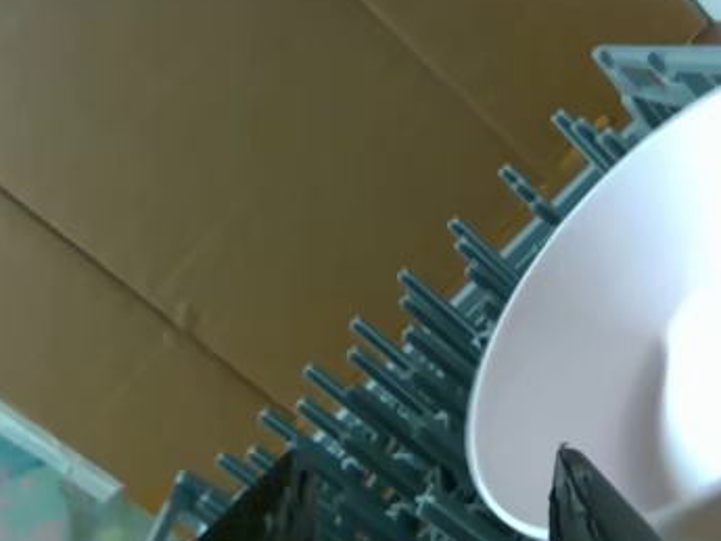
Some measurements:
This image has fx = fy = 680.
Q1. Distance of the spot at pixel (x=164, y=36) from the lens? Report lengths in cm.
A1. 66.2 centimeters.

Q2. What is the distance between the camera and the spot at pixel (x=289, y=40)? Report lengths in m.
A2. 0.657 meters.

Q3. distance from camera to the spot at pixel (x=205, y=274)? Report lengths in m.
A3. 0.738 meters.

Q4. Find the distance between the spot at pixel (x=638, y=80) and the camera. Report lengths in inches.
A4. 17.2 inches.

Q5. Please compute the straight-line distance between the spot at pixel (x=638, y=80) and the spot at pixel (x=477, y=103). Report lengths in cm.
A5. 24.3 centimeters.

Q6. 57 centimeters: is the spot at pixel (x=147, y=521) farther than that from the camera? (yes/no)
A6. Yes.

